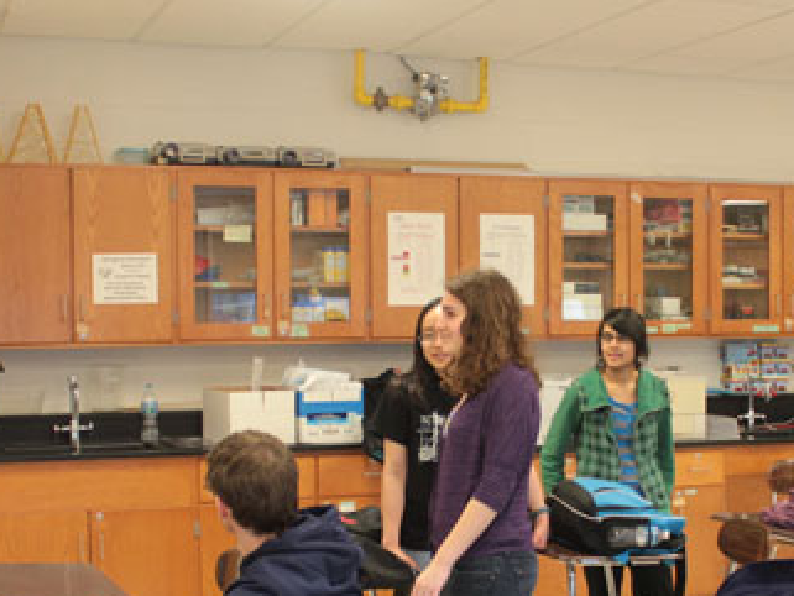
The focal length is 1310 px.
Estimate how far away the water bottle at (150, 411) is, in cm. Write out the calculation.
Edge pixels: (150, 384), (150, 446)
Real span ~ 27.4 cm
Apparent span = 446 - 384 = 62 px
Depth = focal length * real span / apparent span = 1310 * 27.4 / 62 = 578.9 cm
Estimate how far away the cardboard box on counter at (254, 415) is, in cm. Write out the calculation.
Edge pixels: (202, 417), (296, 417)
Real span ~ 39.9 cm
Apparent span = 296 - 202 = 94 px
Depth = focal length * real span / apparent span = 1310 * 39.9 / 94 = 556.1 cm
